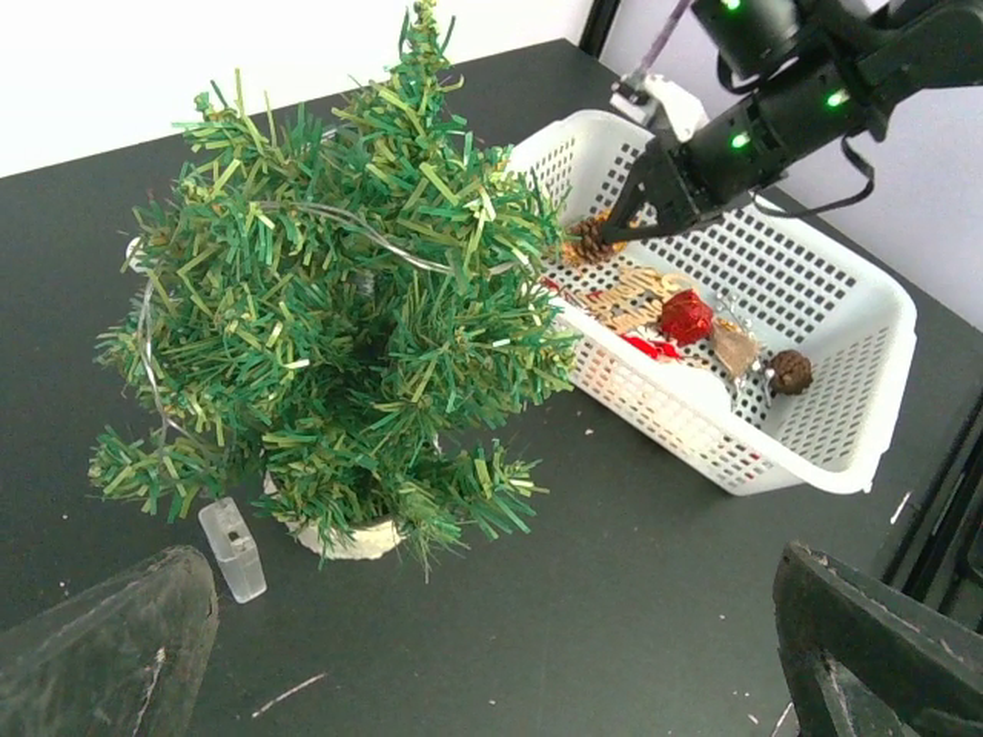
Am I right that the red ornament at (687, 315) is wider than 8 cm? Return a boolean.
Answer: False
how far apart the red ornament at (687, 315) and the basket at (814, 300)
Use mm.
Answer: 128 mm.
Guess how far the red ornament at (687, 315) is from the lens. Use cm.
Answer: 53.4 cm.
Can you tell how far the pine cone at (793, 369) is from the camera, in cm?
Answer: 52.6 cm.
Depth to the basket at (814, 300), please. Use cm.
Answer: 55.4 cm.
